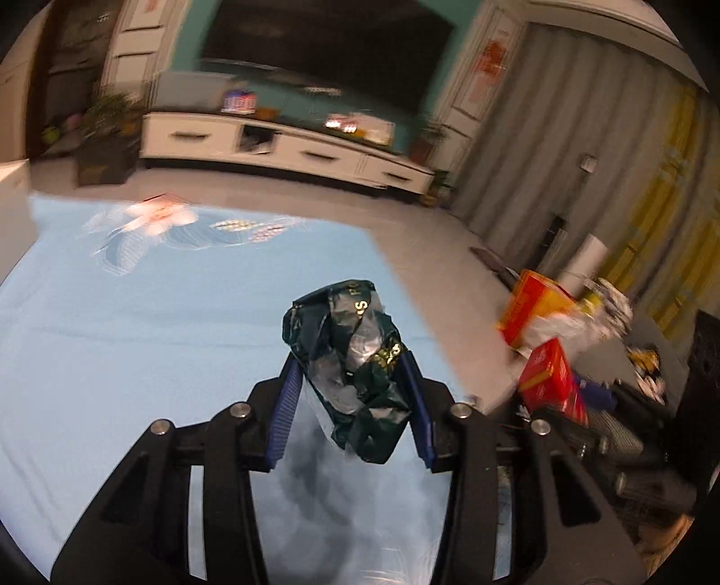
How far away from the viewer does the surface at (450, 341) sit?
101.7 cm.
